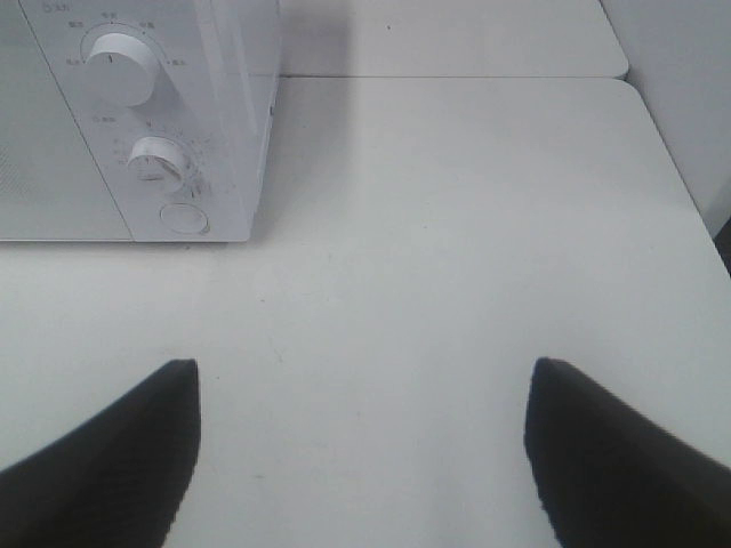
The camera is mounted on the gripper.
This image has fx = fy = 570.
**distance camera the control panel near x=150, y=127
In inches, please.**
Approximately 14.4 inches

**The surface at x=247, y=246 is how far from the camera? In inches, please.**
Approximately 18.9 inches

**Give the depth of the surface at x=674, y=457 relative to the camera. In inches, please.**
Approximately 3.2 inches

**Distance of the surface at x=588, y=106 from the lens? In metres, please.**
Approximately 0.599 metres

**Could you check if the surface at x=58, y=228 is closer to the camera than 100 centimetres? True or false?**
True

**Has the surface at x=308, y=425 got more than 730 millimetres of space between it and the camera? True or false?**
False

